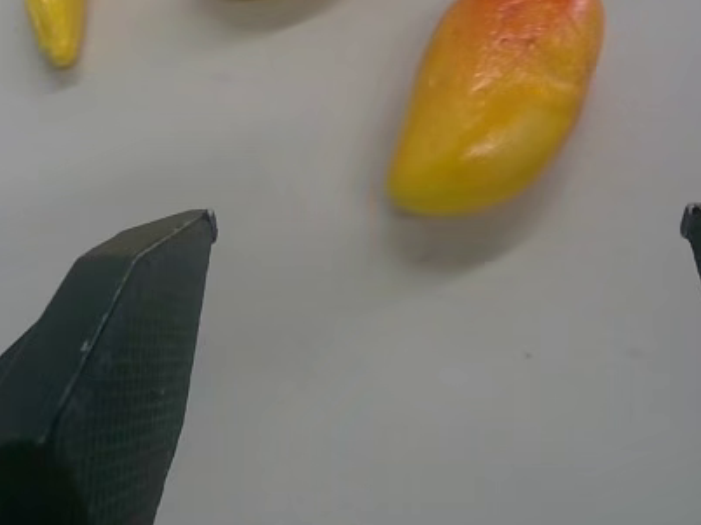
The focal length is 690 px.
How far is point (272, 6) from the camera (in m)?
0.28
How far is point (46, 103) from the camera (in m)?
0.26
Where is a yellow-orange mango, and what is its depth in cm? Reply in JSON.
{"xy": [506, 68], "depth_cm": 21.3}
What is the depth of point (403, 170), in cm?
21.3
